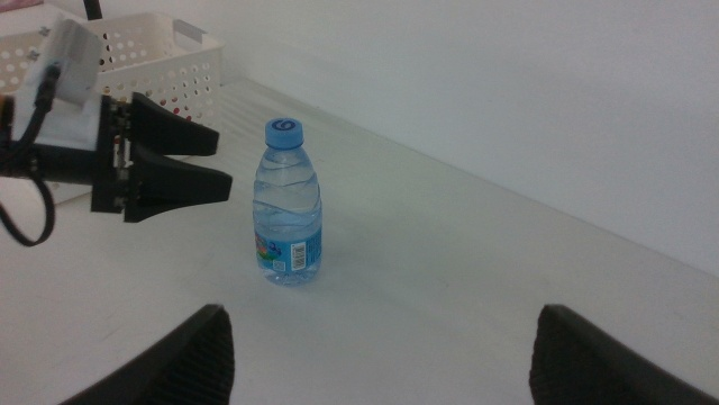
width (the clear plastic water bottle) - 0.061 m
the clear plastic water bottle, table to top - 0.168 m
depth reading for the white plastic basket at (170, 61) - 0.594 m
